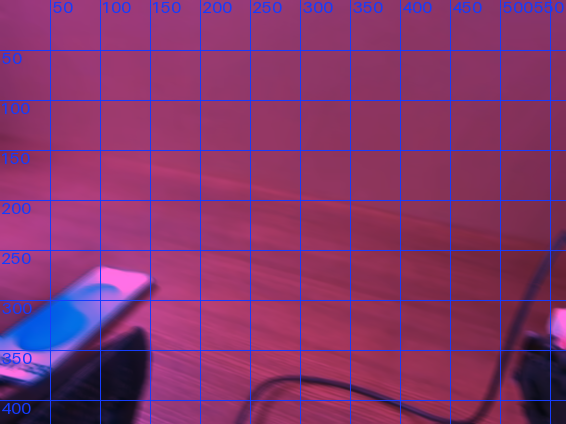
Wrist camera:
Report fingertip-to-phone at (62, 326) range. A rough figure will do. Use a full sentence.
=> The gap from the gripper tips to the phone at (62, 326) is around 13 in.
